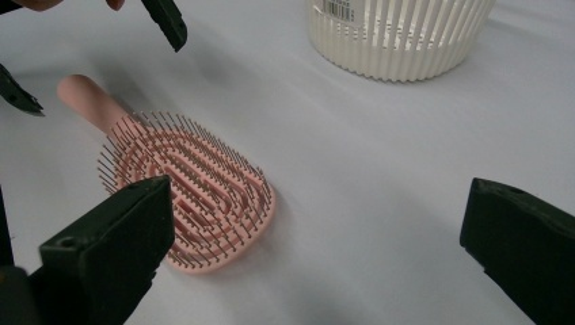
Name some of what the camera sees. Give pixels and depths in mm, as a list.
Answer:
- brush (183, 183): 183 mm

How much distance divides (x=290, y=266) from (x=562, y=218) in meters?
0.117

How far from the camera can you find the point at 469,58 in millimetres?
248

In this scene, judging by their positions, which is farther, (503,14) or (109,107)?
(503,14)

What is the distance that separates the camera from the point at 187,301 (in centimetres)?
15.0

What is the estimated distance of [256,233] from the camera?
0.157 meters

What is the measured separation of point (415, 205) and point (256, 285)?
0.326 feet

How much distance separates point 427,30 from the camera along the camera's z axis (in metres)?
0.199

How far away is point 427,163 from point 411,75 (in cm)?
7.9

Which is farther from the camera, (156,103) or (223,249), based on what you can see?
(156,103)

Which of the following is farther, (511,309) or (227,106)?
(227,106)

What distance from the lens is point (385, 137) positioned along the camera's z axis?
0.204m

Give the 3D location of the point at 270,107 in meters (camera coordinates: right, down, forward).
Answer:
(-0.013, -0.044, 0.235)

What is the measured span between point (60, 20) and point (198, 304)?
43.5 centimetres

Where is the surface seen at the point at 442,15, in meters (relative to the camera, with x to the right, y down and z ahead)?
(0.102, -0.096, 0.191)

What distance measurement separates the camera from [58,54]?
1.083ft

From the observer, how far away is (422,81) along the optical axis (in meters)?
0.236

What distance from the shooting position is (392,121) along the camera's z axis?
0.697 ft
